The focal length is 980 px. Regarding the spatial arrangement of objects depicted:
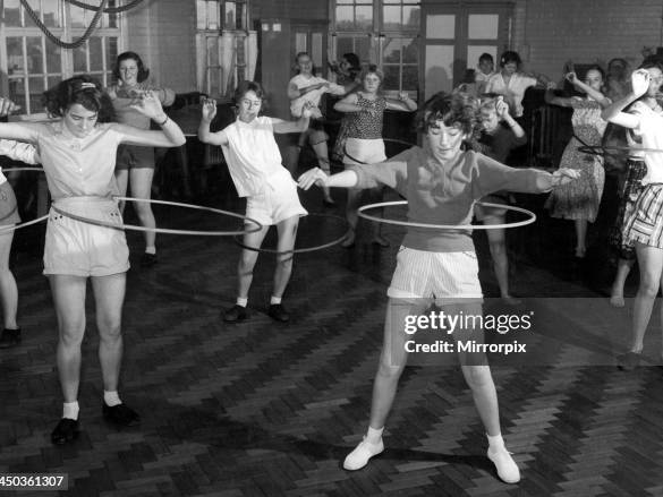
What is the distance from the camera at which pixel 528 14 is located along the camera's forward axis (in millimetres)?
14931

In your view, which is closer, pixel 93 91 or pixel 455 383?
pixel 93 91

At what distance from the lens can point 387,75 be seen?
52.3 ft

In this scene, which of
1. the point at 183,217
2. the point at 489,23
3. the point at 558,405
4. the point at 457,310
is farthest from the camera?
the point at 489,23

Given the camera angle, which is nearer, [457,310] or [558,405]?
[457,310]

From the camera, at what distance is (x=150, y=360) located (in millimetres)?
5763

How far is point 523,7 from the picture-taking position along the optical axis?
15.0m

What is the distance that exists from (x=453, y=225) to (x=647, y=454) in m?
1.45

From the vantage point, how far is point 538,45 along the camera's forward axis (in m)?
14.9

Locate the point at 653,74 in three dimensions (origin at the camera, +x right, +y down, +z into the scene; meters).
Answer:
(2.03, -1.10, 6.21)

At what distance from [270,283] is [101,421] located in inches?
112

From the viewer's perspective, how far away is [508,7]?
1512cm

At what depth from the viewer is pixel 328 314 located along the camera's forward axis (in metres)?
6.73

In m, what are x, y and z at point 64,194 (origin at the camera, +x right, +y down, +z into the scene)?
(-1.22, -0.25, 4.48)

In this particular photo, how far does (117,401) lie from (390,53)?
11.9m

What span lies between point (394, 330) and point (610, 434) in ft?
4.46

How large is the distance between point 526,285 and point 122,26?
230 inches

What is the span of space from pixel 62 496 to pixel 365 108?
4806mm

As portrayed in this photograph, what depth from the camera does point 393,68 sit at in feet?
52.2

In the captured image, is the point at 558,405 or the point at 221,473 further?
the point at 558,405

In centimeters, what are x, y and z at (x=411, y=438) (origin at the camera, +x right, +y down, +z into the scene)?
(38, 90, 467)

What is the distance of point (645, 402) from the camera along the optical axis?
5.13 m

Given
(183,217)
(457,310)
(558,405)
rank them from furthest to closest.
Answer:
(183,217)
(558,405)
(457,310)
